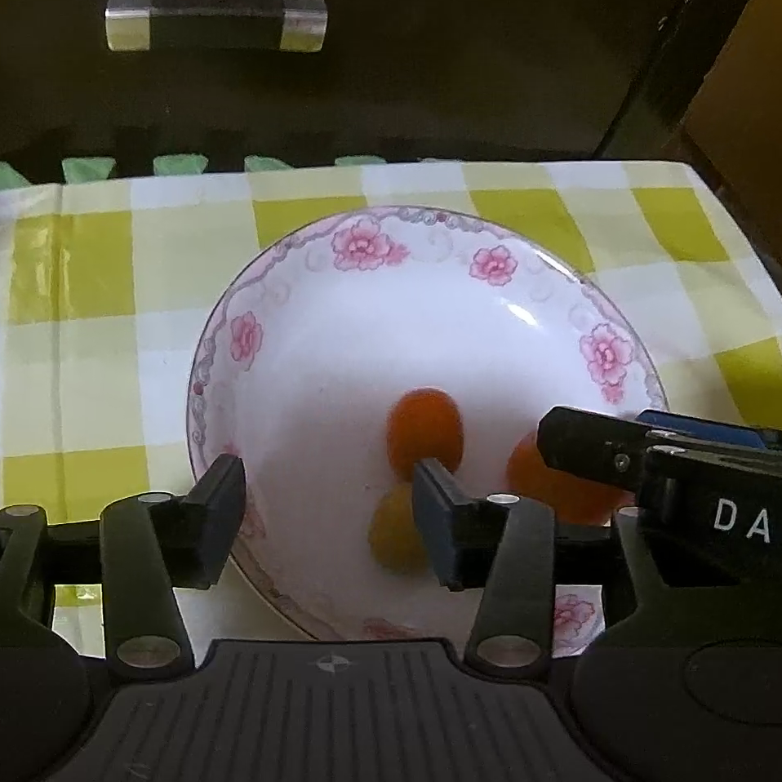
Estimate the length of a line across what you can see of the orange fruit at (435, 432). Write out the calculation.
True size ~ 2.7 cm
Endpoints: (387, 438), (461, 430)
Size in pixels = sqrt((461 - 387)**2 + (438 - 430)**2) = 74 px
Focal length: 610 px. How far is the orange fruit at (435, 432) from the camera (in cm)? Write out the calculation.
Distance = focal length * true size / size in pixels = 610 * 2.7 / 74 = 22.3 cm
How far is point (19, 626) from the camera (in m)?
0.060
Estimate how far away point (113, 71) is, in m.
0.242
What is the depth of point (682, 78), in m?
0.287
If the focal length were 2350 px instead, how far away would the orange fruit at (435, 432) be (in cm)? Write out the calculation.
Distance = focal length * true size / size in pixels = 2350 * 2.7 / 74 = 85.7 cm
